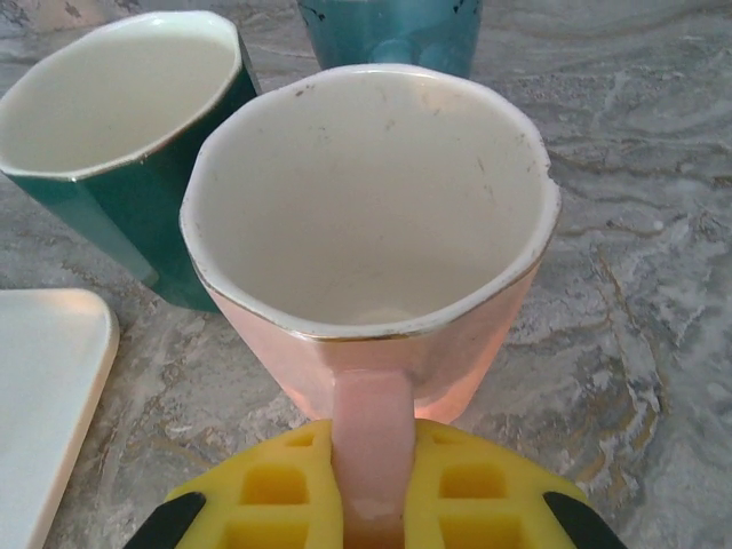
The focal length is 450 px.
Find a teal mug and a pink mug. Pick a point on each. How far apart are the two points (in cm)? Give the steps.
Teal mug: at (389, 34), depth ≈ 17.3 cm
Pink mug: at (366, 229), depth ≈ 14.5 cm
Difference in the image plane ≈ 7.9 cm
Depth difference = 17.3 − 14.5 = 2.8 cm
Straight-line distance = √(difference in the image plane² + depth difference²) = √(7.9² + 2.8²) = 8.4 cm
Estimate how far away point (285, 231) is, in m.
0.13
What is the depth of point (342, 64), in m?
0.19
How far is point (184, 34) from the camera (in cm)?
15.5
